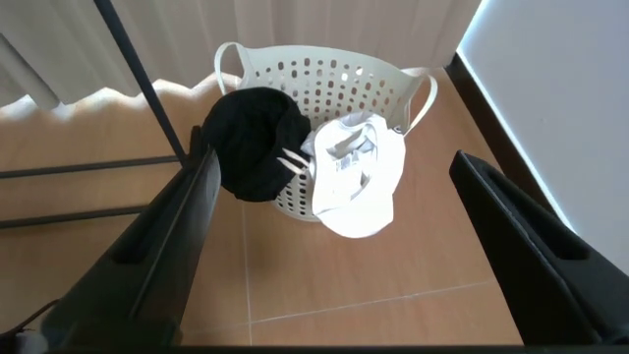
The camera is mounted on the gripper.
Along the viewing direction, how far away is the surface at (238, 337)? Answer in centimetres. The depth is 72.3 centimetres.
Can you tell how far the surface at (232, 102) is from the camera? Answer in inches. I'd say 24.9 inches.
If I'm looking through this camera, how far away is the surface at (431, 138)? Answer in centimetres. The surface at (431, 138) sits about 109.3 centimetres away.
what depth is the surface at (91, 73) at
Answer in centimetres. Around 102.9 centimetres.
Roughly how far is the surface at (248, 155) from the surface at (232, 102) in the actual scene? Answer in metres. Approximately 0.119 metres.
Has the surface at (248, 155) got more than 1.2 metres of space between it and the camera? no
